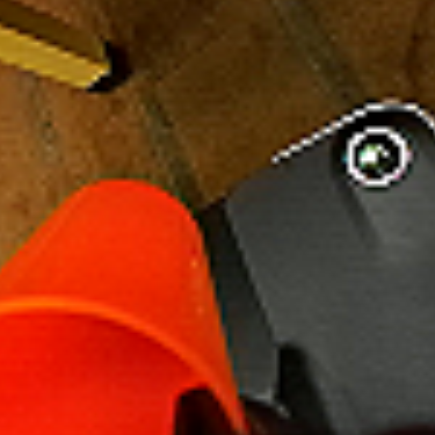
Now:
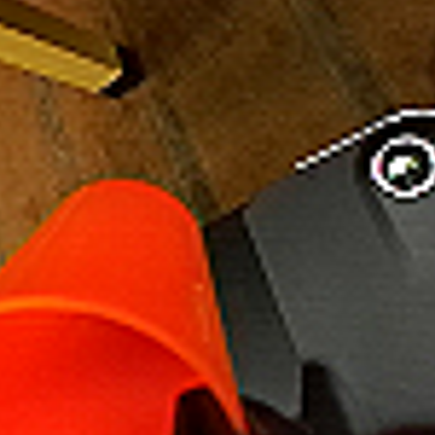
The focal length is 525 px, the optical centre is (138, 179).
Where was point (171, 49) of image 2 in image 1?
[157, 45]
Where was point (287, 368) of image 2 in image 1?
[264, 351]
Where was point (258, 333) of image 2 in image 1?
[238, 319]
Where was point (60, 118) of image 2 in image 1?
[48, 113]
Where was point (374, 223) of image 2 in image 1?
[346, 211]
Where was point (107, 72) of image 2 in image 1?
[92, 66]
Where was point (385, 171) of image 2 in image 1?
[356, 160]
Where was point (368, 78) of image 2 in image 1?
[347, 72]
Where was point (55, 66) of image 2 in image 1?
[38, 60]
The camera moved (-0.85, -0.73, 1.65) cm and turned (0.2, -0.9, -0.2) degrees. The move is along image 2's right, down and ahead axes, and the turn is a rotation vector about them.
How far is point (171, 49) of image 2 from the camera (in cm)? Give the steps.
In image 1: (157, 45)
Lens distortion: small
Without the rotation = (157, 45) rotated by (-0.2, 0.9, 0.2) degrees = (166, 47)
Shift in x = 166 - 171 = -5 px, too small to triangulate
Depth: about 103.1 cm
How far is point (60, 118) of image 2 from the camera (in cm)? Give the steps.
In image 1: (48, 113)
Lens distortion: small
Without the rotation = (48, 113) rotated by (-0.2, 0.9, 0.2) degrees = (57, 115)
Shift in x = 57 - 60 = -3 px, too small to triangulate
Depth: about 122.1 cm
